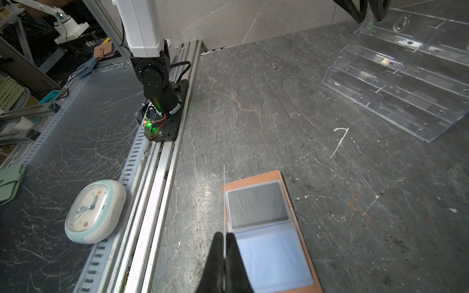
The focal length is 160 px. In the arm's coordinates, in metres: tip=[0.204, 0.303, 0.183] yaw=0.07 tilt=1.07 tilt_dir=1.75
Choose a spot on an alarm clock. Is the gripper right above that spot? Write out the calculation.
Alarm clock: at (95, 211)
Going straight down, the gripper lands at: (222, 239)
Offset right in the picture: about -0.261 m
Offset up in the picture: about 0.064 m
Picture right, in the arm's axes = (cos(yaw), sin(yaw)) = (cos(0.07), sin(0.07)) = (0.998, 0.070)
Picture up, in the arm's axes = (-sin(yaw), cos(yaw)) = (-0.070, 0.998)
Move = offset right * picture right + offset up * picture up = -0.261 * (0.998, 0.070) + 0.064 * (-0.070, 0.998) = (-0.265, 0.046) m
Target = tip + move = (0.204, 0.303) + (-0.265, 0.046) = (-0.061, 0.349) m
Distance to move = sqrt((-0.265)^2 + 0.046^2) = 0.269 m
Lined up (within 0.02 m)? 0.269 >= 0.02, so no
